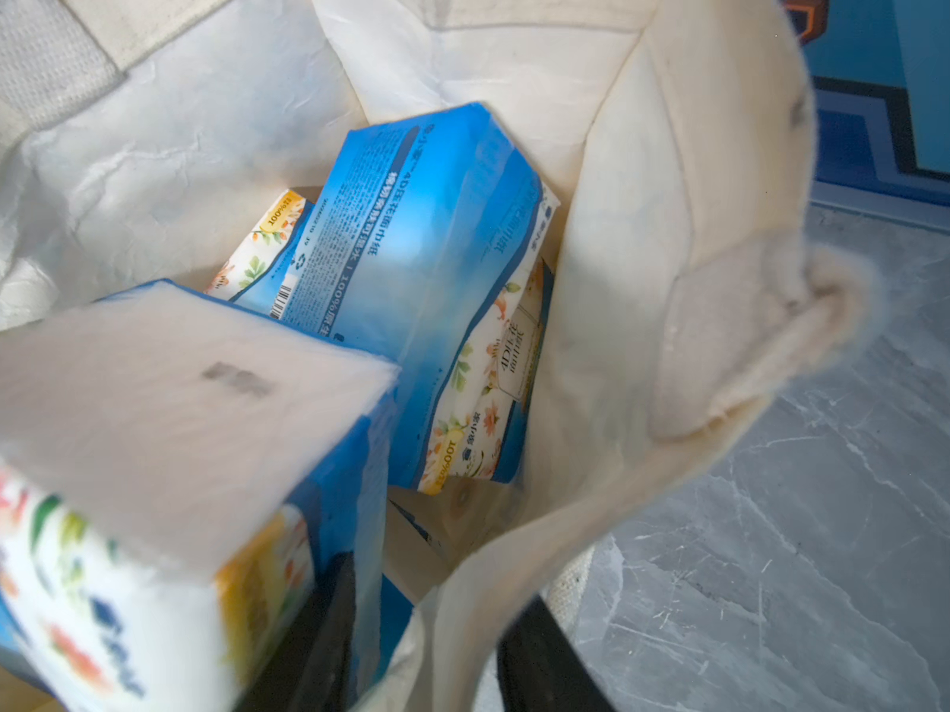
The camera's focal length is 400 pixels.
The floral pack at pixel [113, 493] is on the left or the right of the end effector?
left

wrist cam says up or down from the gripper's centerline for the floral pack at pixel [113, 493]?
up

